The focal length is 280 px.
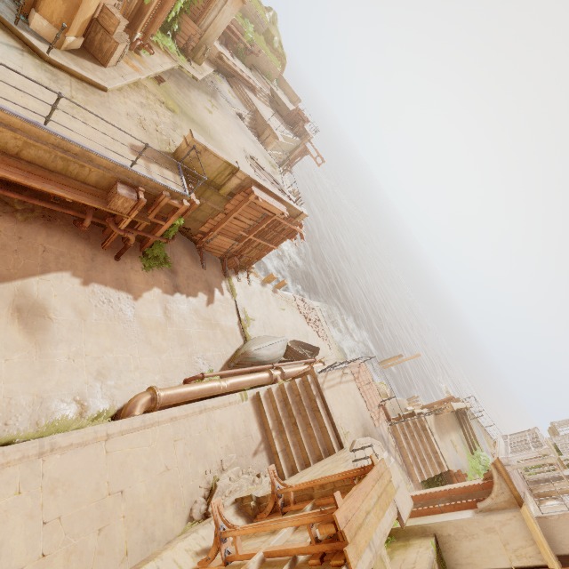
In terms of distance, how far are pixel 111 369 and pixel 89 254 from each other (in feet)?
12.4

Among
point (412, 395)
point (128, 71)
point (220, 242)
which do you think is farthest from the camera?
point (412, 395)

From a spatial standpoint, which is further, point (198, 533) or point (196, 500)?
point (196, 500)

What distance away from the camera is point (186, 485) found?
23.2 feet

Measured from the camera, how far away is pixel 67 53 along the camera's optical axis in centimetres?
869

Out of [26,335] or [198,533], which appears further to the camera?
[26,335]

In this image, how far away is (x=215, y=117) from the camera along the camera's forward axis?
1661 cm

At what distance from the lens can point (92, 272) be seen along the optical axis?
9.16 m

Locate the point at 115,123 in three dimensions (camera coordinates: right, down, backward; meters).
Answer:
(-5.37, -5.12, -9.02)

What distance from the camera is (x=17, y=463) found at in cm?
508

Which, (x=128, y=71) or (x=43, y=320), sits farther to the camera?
(x=128, y=71)

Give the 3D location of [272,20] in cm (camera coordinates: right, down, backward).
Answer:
(-141, -3090, -3334)

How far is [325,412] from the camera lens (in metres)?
11.2

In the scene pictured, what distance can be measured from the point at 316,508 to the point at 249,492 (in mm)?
2258

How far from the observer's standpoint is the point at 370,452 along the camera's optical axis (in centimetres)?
1155

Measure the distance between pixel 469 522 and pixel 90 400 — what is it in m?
10.5

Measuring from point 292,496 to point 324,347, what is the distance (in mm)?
20548

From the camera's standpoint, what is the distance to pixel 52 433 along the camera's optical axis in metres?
6.36

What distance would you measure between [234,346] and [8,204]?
30.9 ft

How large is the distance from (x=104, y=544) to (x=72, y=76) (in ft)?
39.4

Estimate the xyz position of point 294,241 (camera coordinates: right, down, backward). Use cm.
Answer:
(65, -275, -1817)

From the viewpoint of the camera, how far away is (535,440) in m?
8.25

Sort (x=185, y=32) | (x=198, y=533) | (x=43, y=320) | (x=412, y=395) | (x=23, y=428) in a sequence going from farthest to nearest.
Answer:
(x=412, y=395) > (x=185, y=32) > (x=43, y=320) > (x=198, y=533) > (x=23, y=428)
